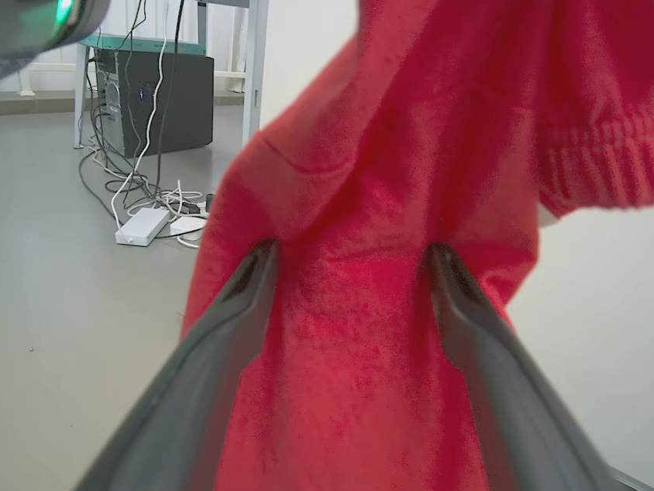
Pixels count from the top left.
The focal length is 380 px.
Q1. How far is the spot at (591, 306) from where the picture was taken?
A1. Roughly 20.5in.

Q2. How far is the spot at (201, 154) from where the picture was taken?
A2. Roughly 84.6in.

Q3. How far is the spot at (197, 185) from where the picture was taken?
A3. Roughly 67.1in.

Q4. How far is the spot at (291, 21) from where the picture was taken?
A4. Roughly 26.5in.

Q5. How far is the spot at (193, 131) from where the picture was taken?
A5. Roughly 85.5in.

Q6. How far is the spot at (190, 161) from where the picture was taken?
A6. Roughly 78.3in.

